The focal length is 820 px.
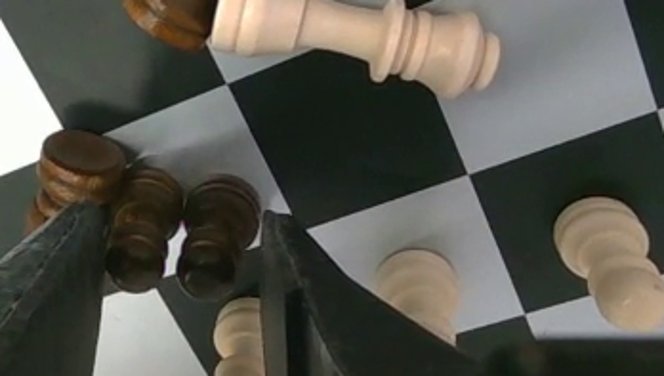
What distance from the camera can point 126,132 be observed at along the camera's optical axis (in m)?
0.162

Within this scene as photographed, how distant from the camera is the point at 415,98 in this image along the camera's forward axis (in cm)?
15.8

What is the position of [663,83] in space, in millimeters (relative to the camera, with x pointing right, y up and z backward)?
(59, 19, -156)

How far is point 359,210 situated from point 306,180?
0.042ft

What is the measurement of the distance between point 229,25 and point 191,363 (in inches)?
3.50

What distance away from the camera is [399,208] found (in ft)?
0.557

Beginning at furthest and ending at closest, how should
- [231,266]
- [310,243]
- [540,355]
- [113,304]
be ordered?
[113,304], [231,266], [310,243], [540,355]

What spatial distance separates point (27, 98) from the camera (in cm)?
15.9

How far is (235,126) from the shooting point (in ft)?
0.529

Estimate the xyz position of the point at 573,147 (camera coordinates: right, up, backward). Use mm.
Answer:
(45, 8, -163)

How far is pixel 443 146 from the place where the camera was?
16.3 cm

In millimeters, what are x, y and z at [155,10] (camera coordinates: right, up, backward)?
(-30, 30, -134)

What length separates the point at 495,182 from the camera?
0.546ft

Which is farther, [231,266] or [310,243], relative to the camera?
[231,266]

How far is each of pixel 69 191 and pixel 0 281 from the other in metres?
0.051

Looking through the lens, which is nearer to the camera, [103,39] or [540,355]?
[540,355]

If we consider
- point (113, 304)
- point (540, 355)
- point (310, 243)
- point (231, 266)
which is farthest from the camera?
point (113, 304)

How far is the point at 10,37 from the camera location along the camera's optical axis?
15.3cm

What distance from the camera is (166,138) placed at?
16.3cm

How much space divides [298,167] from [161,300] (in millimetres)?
46

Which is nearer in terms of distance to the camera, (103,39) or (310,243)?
(310,243)

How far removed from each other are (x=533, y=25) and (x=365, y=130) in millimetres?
36
